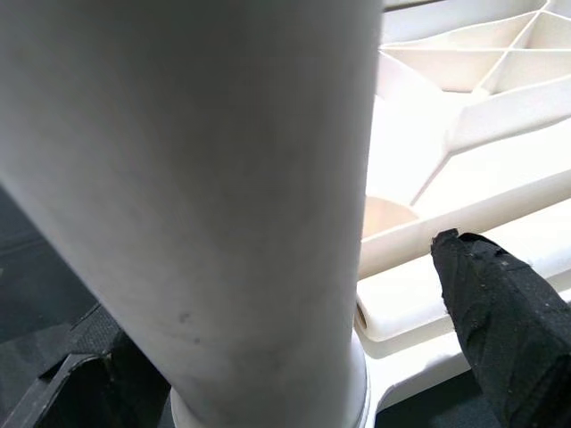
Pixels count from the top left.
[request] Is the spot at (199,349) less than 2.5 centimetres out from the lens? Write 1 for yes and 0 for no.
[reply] 0
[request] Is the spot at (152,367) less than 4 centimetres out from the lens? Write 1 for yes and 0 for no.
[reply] 0
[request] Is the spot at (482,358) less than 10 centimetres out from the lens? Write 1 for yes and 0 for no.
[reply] 1
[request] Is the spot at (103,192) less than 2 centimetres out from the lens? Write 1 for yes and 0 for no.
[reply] 0
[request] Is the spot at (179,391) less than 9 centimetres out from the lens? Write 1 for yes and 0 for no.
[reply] 1
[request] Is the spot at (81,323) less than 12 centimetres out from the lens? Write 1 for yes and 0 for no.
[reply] 1
